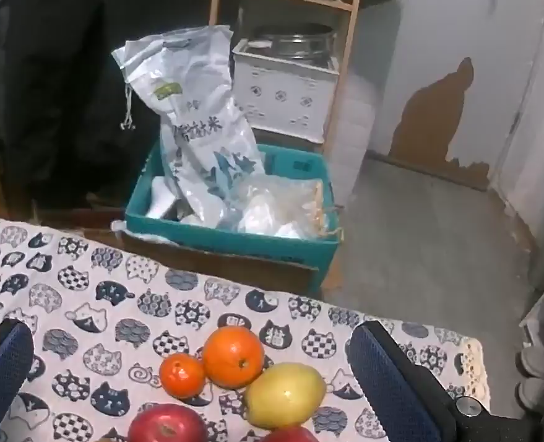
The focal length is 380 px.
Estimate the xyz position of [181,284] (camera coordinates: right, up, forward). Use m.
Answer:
(-0.108, -0.077, 0.450)

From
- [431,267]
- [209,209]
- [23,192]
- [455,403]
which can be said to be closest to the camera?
[455,403]

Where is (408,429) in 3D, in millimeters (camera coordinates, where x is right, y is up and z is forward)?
(35, -49, 78)

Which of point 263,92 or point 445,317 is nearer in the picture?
point 263,92

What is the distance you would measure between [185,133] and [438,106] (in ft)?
4.382

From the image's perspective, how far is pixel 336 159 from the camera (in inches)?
48.19

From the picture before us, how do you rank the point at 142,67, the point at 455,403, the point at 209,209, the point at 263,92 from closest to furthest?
the point at 455,403, the point at 142,67, the point at 209,209, the point at 263,92

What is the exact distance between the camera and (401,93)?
152.6 centimetres

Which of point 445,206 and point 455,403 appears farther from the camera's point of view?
point 445,206

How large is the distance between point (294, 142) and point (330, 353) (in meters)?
0.521

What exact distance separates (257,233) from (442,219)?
1.089m

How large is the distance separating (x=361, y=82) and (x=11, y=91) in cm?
91.6

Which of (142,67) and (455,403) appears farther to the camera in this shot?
(142,67)

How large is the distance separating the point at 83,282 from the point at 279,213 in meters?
0.336

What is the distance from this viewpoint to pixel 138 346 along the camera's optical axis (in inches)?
15.34

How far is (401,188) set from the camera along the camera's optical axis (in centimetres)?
155.6

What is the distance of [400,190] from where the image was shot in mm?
1545

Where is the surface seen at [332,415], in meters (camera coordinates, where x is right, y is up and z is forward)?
(0.075, -0.210, 0.379)

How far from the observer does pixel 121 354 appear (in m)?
0.376

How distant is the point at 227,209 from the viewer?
25.54 inches

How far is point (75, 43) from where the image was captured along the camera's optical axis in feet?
1.776

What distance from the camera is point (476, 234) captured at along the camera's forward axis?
1408 millimetres

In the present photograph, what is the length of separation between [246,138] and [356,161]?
584 millimetres
